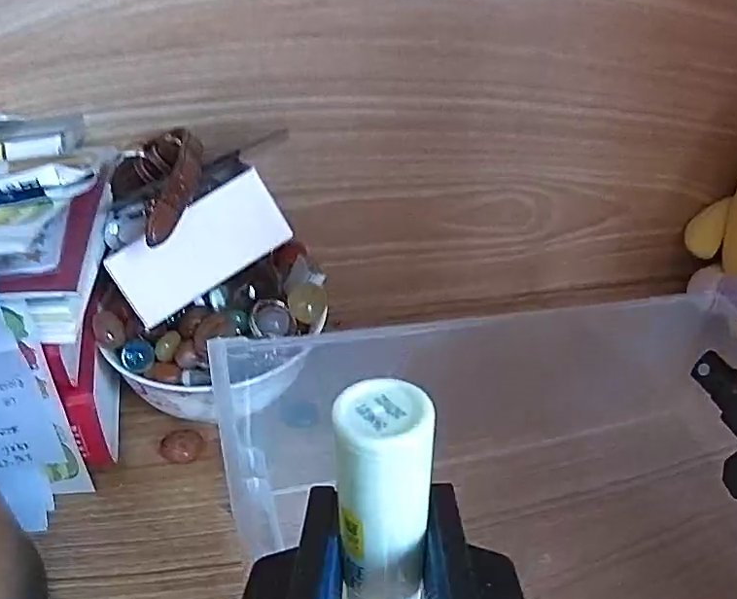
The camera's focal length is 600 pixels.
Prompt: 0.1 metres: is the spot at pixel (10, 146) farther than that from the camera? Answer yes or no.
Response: Yes

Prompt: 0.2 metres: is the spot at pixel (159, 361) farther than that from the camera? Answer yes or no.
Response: Yes

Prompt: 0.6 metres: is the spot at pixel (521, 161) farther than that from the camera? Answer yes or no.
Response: No

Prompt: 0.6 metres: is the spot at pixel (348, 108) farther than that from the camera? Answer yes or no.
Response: No

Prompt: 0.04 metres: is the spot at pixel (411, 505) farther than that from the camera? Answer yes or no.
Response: Yes

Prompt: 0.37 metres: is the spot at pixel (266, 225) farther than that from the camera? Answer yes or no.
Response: No

